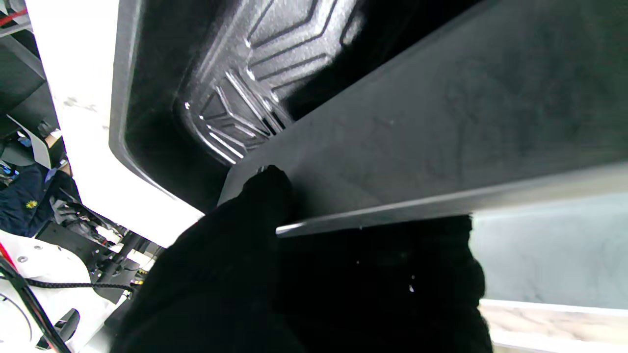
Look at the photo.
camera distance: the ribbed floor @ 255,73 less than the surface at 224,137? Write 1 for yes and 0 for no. 1
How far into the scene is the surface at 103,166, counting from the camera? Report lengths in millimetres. Close to 415mm.
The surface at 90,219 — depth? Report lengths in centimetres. I'd say 115.1cm.
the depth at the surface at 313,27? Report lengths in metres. Around 0.131m.
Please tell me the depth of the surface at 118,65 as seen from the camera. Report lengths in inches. I'd say 4.6in.
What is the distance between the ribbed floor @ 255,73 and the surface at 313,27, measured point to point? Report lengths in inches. approx 2.0in
